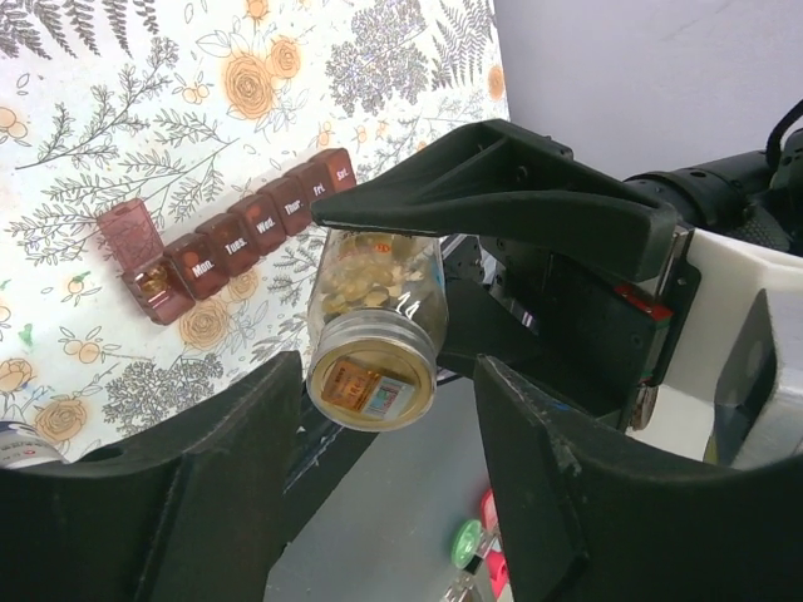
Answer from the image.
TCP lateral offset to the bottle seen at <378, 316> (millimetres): left by 3
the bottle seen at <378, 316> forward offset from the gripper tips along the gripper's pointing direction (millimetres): 11
